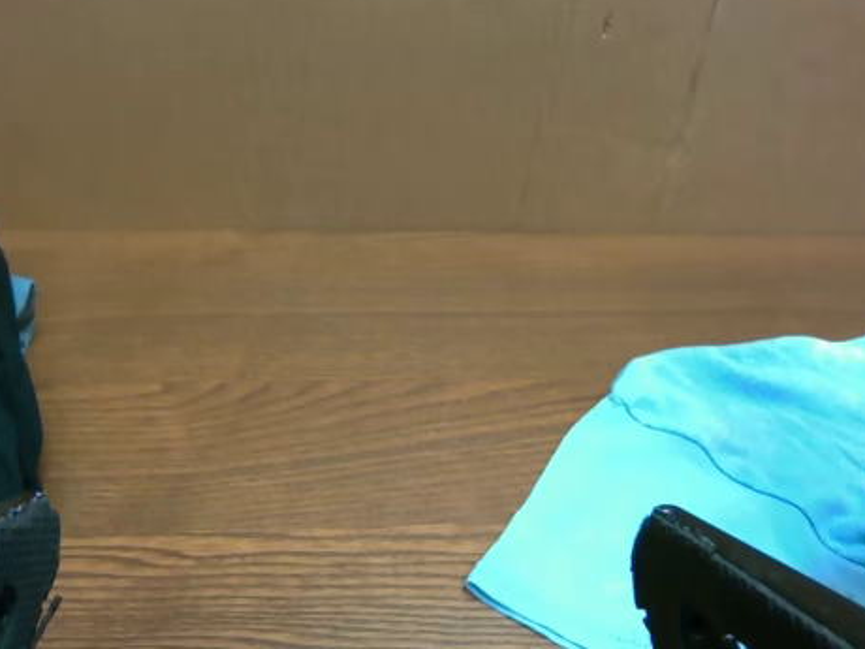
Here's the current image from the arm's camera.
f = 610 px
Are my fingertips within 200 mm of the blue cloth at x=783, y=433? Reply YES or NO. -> NO
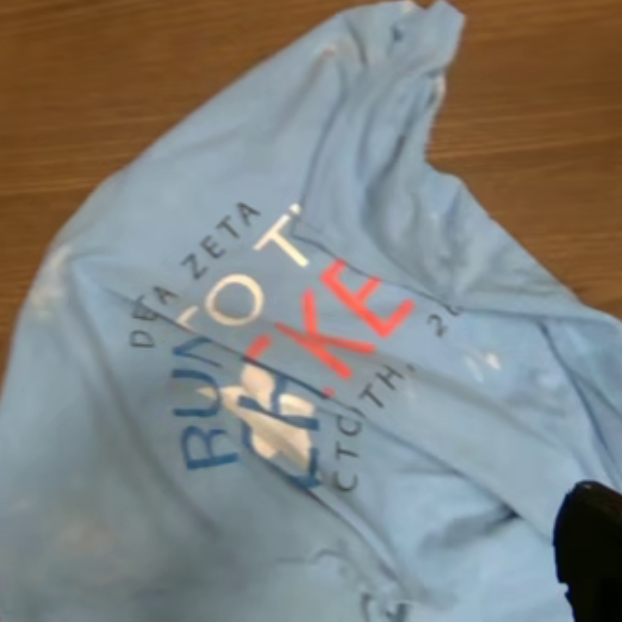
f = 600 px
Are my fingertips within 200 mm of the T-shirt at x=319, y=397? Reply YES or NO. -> NO
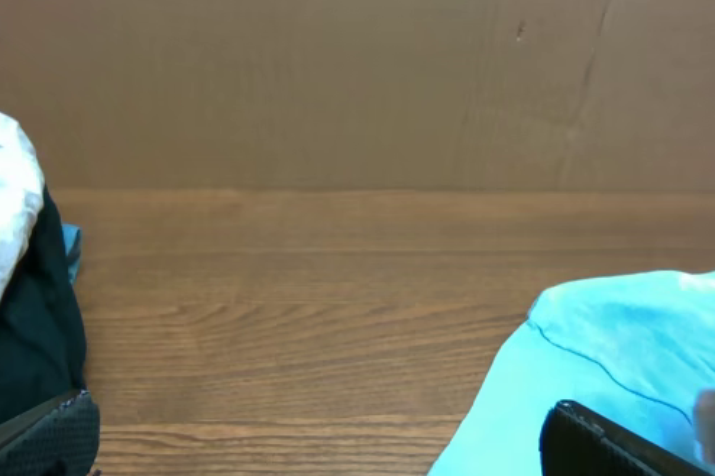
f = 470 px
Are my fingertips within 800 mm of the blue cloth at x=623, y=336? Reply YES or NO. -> YES
